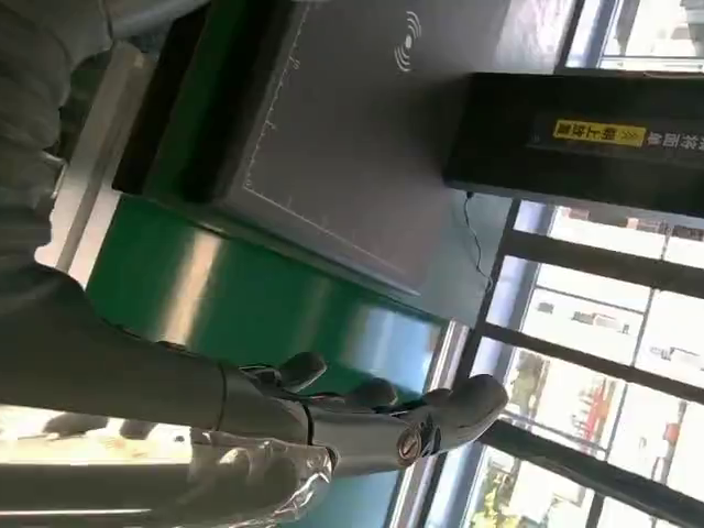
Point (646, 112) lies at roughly 48.6 cm from the camera.
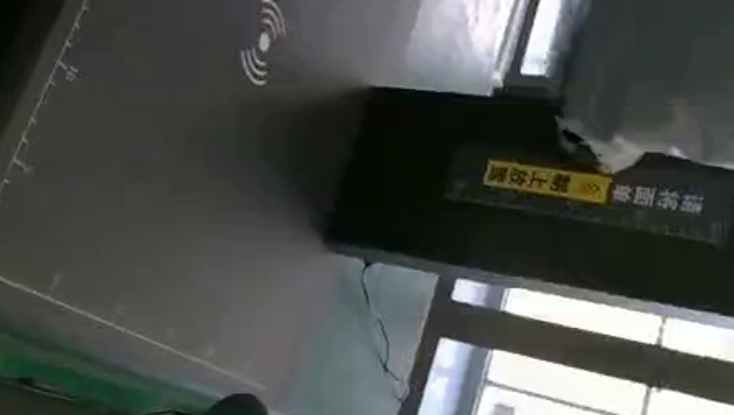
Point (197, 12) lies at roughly 39.7 cm from the camera.
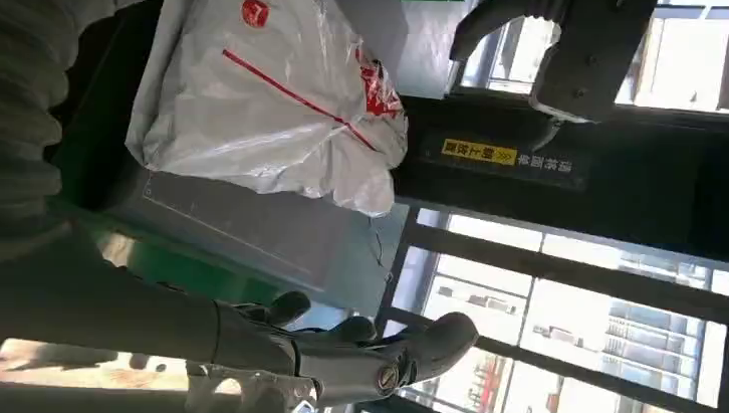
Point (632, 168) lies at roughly 49.6 cm from the camera.
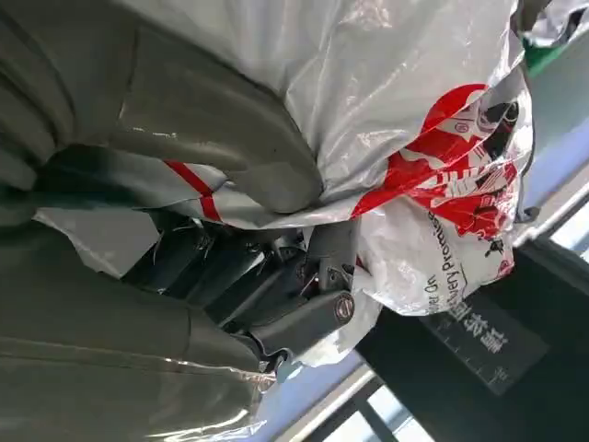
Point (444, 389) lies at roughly 26.1 cm from the camera.
